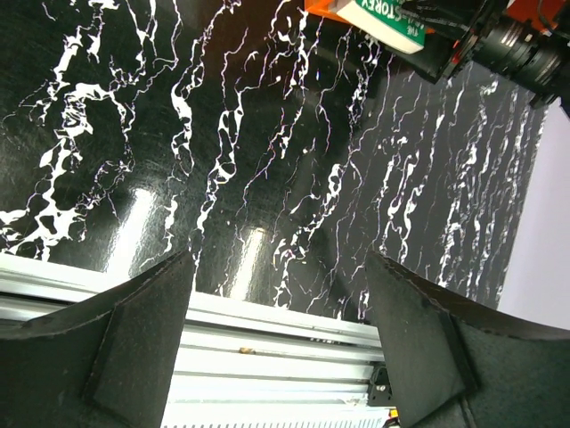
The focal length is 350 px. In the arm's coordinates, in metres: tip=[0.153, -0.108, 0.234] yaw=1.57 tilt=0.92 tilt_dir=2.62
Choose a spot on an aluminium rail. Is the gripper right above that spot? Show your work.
Aluminium rail: pixel (267, 330)
Spot straight below the gripper: (154, 215)
Gap right in the image ≈ 0.133 m
Gap up in the image ≈ -0.150 m
Image right, in the arm's axes = (cos(yaw), sin(yaw)) = (cos(1.57), sin(1.57)) = (0.001, 1.000)
Image up, in the arm's axes = (-sin(yaw), cos(yaw)) = (-1.000, 0.001)
Move = gap right · image right + gap up · image up = 0.133 · (0.001, 1.000) + (-0.150) · (-1.000, 0.001) = (0.150, 0.133) m
Goal = tip + move = (0.153, -0.108) + (0.150, 0.133) = (0.303, 0.025) m
Length of the move = √(0.150² + 0.133²) = 0.200 m
Lined up (within 0.02 m)? 0.200 ≥ 0.02, so no
